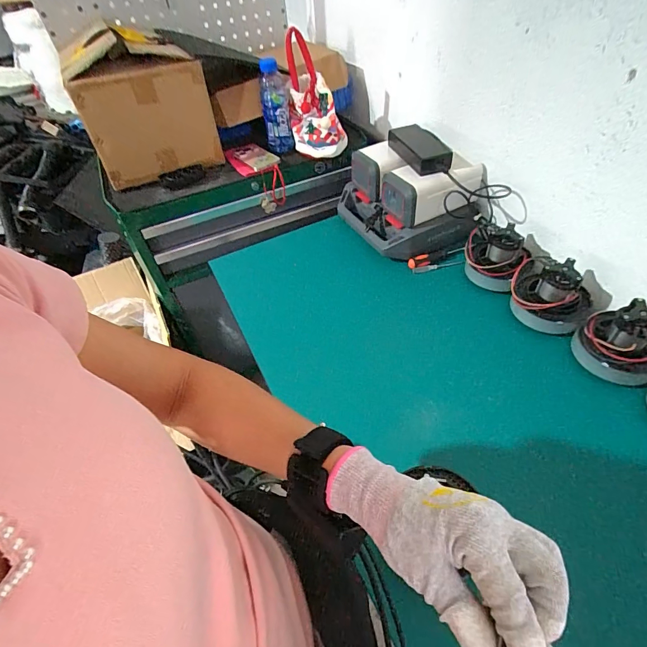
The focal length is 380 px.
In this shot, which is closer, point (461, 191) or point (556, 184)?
point (556, 184)

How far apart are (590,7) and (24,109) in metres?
1.950

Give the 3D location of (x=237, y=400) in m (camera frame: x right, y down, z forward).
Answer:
(-0.072, 0.064, 0.319)

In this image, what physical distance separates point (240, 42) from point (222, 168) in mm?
467

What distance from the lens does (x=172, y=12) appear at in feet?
3.240

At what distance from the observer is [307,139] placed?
96.8 cm

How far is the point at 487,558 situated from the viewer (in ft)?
0.645

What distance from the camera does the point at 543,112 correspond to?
27.60 inches

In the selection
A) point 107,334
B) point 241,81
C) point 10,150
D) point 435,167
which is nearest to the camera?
point 107,334

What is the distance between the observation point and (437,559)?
21.0 centimetres

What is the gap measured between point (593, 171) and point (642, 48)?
16.7cm

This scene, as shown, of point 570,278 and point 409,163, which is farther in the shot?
point 409,163

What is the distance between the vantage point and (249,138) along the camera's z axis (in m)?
1.006

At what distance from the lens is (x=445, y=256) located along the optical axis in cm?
85.1

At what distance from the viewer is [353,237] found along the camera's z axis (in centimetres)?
92.6

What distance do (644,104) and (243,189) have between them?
0.766m

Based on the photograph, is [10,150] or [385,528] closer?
[385,528]

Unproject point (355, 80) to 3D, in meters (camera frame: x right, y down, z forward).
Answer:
(0.088, -0.677, 1.062)

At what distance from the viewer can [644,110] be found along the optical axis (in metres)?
0.542

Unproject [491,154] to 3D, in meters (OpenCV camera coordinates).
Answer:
(0.366, -0.369, 0.832)

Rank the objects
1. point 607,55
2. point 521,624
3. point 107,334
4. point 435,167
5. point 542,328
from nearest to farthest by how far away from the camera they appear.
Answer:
point 521,624, point 107,334, point 607,55, point 542,328, point 435,167

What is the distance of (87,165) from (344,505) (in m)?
1.823

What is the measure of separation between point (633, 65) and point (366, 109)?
2.349 feet
